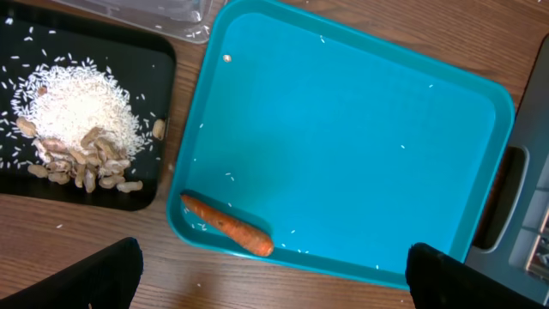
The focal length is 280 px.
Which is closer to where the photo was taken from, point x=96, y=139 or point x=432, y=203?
Point x=96, y=139.
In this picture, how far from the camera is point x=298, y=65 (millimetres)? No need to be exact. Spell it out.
Three hundred thirty-nine millimetres.
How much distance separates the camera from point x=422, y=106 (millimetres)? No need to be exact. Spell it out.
Three hundred sixty-eight millimetres.
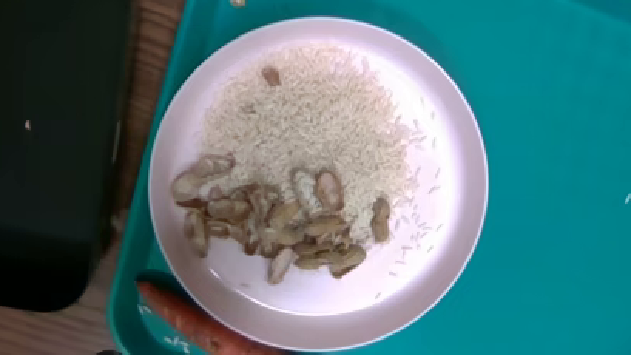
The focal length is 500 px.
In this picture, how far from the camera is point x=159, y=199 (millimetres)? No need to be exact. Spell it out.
Two hundred seventy-eight millimetres.
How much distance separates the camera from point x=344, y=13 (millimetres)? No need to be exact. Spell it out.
Two hundred eighty-two millimetres.
